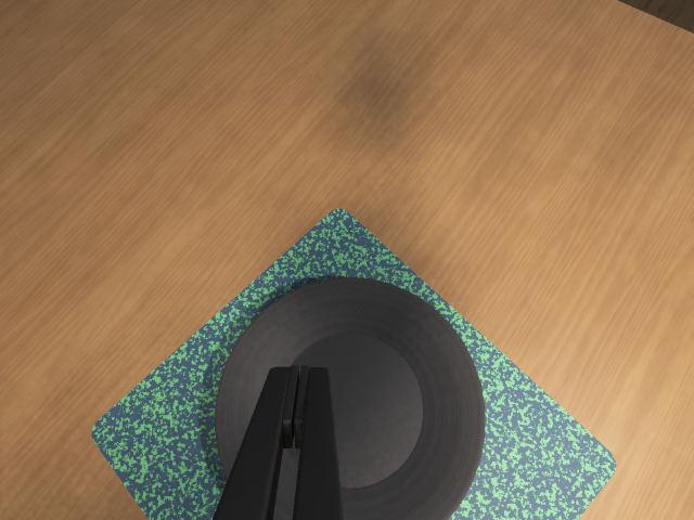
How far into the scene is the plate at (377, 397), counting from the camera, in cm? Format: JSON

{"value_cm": 37}

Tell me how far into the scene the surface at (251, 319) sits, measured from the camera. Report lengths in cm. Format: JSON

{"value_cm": 40}

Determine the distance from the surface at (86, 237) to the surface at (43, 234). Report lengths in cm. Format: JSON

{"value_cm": 4}

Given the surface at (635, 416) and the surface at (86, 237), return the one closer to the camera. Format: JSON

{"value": "surface at (635, 416)"}

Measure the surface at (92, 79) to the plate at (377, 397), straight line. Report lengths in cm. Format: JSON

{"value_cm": 47}

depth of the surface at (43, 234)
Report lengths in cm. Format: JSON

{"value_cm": 44}

